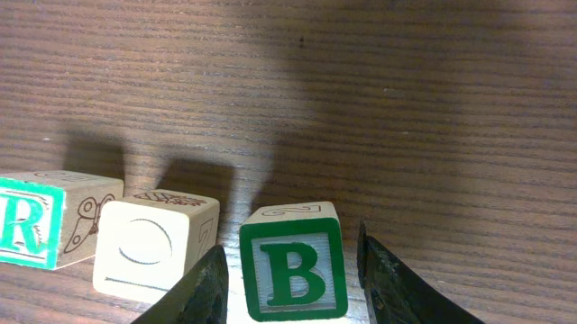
What's the depth of point (343, 106) in this frame?
Answer: approximately 113 mm
What's the depth to point (63, 54)?
Answer: approximately 124 mm
How far from point (401, 101) is point (30, 130)?
Answer: approximately 156 mm
camera to point (30, 130) distance pls
Answer: approximately 126 mm
What's the distance to point (226, 201) from the camera position?
Answer: approximately 118 mm
Find the depth of point (401, 101).
Answer: approximately 110 mm
